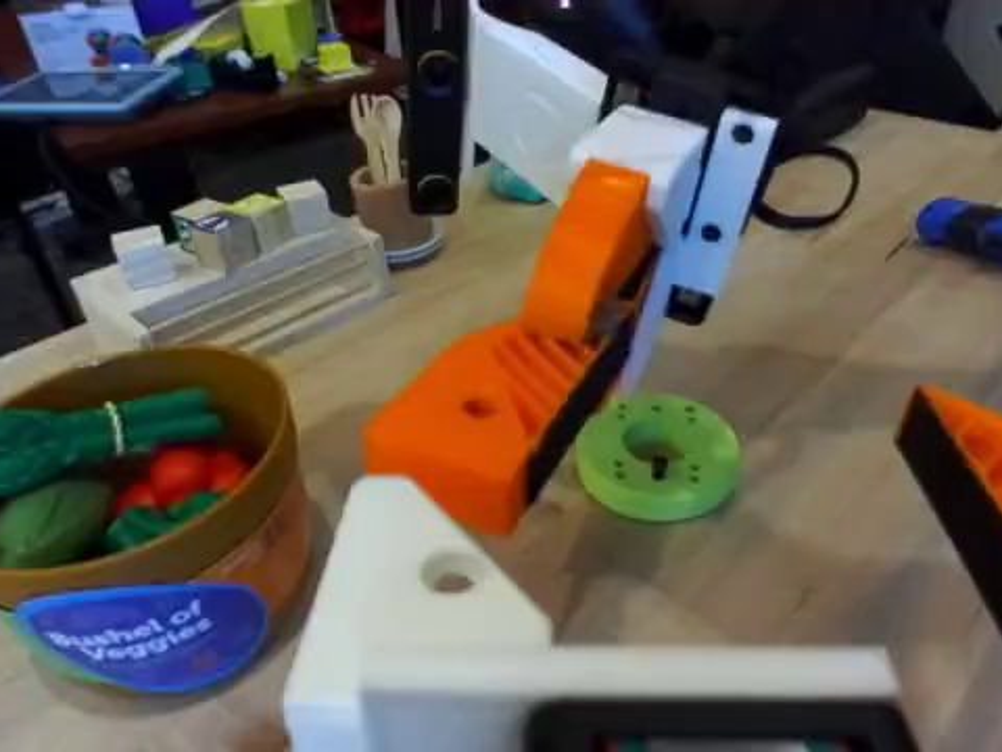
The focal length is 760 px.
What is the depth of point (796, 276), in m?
0.594
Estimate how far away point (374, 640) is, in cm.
9.3
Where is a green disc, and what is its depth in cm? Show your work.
Position in the image: (656, 445)
Edge pixels: (577, 458), (737, 458)
Apparent size = 737 - 577 = 160 px
Actual size: about 8.5 cm
Distance = focal length * actual size / apparent size = 760 * 8.5 / 160 = 40.4 cm
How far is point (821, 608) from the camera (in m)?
0.347
